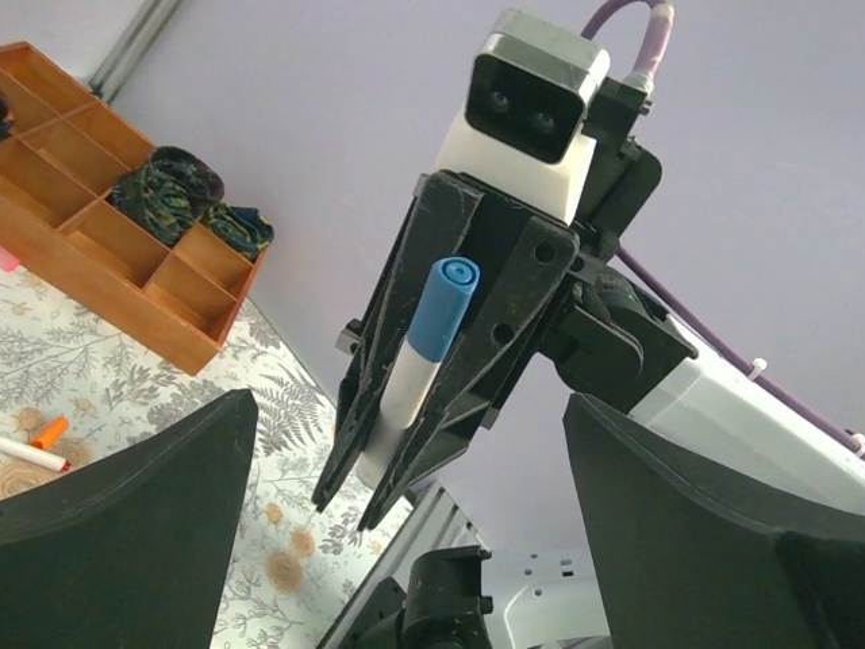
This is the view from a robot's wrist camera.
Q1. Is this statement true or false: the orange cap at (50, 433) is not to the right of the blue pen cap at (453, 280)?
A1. true

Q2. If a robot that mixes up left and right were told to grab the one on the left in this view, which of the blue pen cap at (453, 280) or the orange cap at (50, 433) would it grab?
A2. the blue pen cap

